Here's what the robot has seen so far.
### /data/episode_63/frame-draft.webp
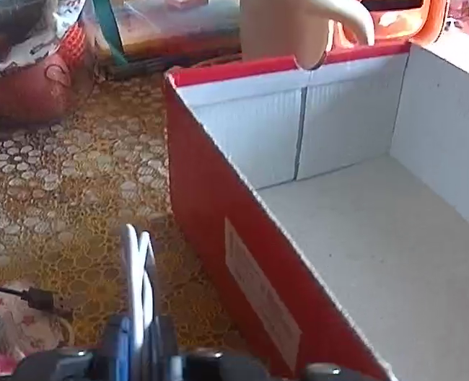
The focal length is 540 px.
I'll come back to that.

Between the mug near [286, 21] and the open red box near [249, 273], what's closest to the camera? The open red box
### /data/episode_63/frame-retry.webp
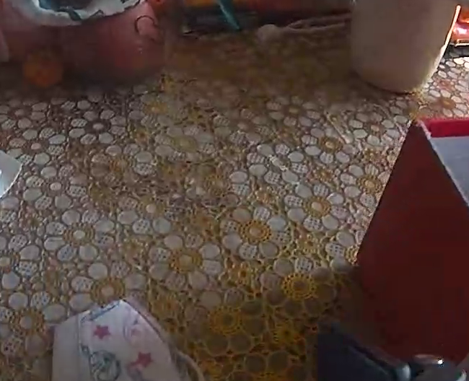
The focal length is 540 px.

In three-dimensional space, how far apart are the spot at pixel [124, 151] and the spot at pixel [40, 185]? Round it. About 6 centimeters
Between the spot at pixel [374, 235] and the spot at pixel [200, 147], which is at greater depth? The spot at pixel [200, 147]
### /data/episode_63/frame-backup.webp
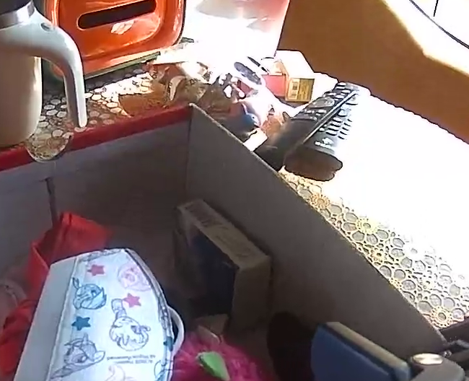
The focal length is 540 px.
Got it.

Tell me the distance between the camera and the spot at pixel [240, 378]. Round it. About 22 centimeters
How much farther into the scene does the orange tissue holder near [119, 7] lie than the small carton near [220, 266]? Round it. About 22 centimeters
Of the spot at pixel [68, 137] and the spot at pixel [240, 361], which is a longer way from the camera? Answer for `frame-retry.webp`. The spot at pixel [68, 137]
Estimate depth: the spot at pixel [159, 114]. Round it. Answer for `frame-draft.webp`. About 49 centimeters
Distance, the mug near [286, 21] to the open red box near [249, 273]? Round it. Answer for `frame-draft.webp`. About 27 centimeters
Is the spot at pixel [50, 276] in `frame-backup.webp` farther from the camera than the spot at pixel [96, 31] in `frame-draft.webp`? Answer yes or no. No
